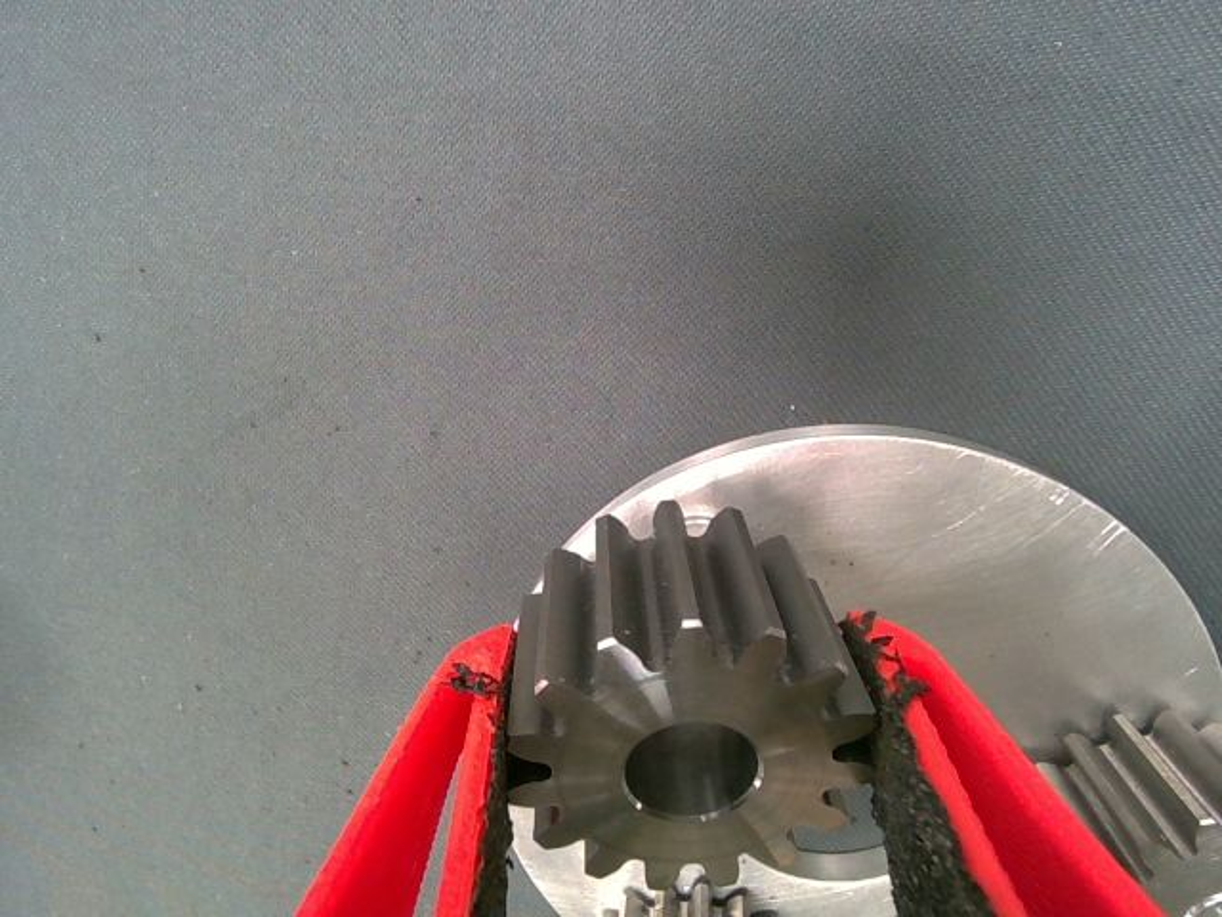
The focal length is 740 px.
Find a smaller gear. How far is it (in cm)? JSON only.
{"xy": [680, 707], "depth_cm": 7.8}
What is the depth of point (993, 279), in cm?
12.5
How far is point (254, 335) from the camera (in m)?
0.14
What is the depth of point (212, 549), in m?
0.16
